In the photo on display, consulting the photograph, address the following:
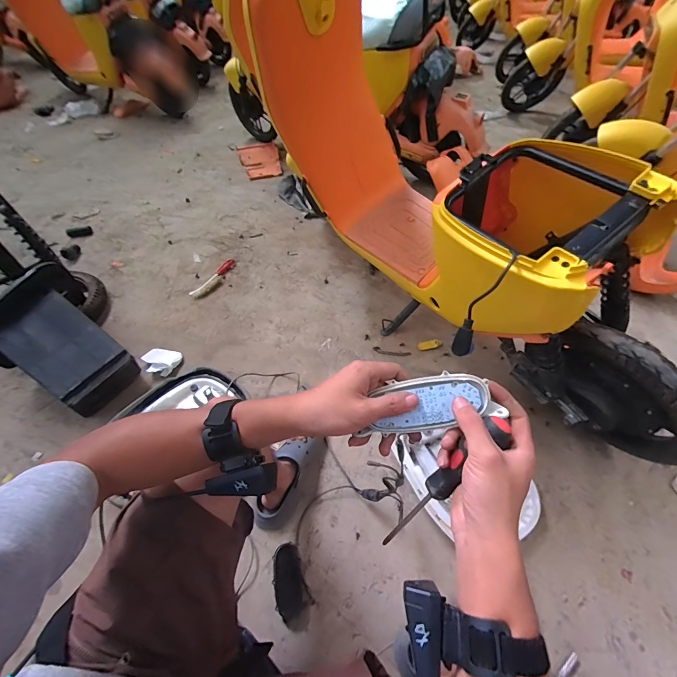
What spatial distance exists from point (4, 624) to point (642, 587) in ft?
3.296

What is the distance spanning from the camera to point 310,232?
1432 mm

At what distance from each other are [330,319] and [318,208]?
0.354 m

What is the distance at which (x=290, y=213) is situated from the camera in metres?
1.506

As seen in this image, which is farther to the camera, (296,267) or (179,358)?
(296,267)

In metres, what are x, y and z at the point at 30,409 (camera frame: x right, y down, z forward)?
(-0.805, 0.185, 0.893)

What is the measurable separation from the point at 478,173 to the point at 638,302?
0.938 metres

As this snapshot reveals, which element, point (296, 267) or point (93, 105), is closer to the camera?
point (296, 267)

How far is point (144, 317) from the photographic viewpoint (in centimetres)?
109.2

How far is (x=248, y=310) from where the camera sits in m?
1.161

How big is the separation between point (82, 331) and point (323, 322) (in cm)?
65.1

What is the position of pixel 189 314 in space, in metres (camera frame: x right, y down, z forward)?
(-0.493, -0.080, 1.132)

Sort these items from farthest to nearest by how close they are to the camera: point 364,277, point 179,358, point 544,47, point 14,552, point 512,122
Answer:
1. point 512,122
2. point 544,47
3. point 364,277
4. point 179,358
5. point 14,552

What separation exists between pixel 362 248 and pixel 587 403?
684 mm

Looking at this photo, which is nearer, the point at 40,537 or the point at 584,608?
the point at 40,537

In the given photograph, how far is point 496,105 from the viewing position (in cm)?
228.5

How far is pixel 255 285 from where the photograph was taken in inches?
48.44

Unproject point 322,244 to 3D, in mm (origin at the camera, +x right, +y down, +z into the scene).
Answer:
(-64, -381, 1385)

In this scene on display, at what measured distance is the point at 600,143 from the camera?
3.759 ft

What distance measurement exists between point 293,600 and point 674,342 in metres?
1.290

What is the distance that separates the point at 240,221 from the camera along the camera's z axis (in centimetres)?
144.8

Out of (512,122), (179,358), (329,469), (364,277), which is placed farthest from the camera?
(512,122)

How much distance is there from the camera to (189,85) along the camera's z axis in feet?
6.241
